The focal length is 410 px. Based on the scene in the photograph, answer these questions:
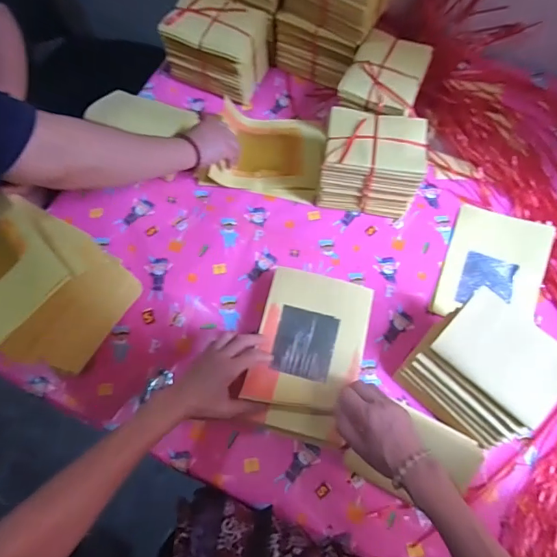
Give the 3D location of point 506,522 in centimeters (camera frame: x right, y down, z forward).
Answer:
(31.6, 33.9, 57.2)

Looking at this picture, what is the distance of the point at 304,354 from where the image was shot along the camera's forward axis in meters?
0.612

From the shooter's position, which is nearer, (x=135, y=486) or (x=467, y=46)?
(x=467, y=46)

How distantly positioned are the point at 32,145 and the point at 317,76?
1.938 feet

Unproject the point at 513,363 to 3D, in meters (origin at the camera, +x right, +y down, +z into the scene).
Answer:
(0.309, 0.112, 0.538)

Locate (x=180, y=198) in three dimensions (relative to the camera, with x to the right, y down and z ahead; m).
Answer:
(-0.180, -0.148, 0.763)

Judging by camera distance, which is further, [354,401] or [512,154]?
[512,154]

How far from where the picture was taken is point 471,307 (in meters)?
0.555

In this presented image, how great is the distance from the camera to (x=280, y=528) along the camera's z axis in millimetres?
531

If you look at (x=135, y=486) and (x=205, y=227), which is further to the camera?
(x=135, y=486)

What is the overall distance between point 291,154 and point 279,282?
0.306m

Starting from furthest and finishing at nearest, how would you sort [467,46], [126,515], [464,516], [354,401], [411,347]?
[126,515], [467,46], [411,347], [354,401], [464,516]

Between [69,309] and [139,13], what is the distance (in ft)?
3.755

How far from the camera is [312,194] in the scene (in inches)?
30.55

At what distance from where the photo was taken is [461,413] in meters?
0.575

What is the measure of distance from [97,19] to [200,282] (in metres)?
1.100

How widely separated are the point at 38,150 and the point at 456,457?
2.112ft

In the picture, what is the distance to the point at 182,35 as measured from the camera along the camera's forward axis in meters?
0.738

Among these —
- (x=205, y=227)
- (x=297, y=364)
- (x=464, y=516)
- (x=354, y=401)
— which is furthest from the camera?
(x=205, y=227)

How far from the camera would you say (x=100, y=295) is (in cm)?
57.1

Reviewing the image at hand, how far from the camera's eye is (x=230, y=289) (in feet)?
2.289

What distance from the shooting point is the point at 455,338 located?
55.2cm

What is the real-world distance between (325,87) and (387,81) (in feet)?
0.596
